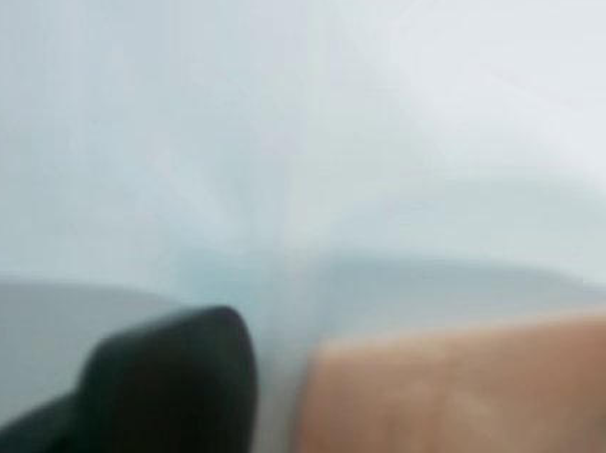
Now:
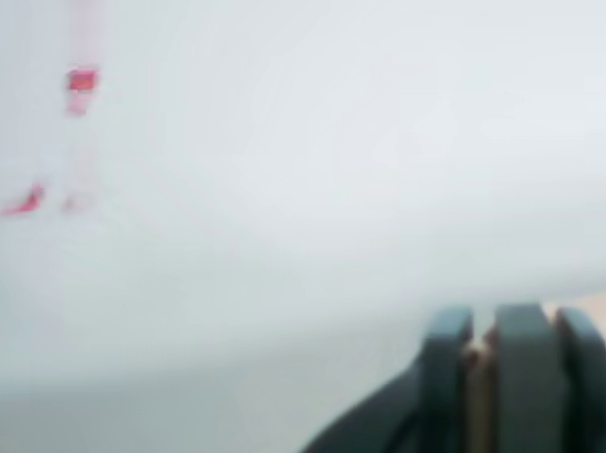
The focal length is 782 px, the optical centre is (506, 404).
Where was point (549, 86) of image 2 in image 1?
out of view
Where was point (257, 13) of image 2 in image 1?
out of view
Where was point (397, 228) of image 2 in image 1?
out of view
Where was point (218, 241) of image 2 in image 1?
out of view
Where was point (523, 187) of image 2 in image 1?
out of view
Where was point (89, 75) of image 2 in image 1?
out of view
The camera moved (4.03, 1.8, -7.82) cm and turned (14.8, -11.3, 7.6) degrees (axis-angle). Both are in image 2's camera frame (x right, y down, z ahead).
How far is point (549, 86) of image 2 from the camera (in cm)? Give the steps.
Same point in image 1: out of view, so can't triangulate
Depth: about 22.2 cm
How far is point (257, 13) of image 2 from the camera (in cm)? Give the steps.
Same point in image 1: out of view, so can't triangulate
Depth: about 23.5 cm
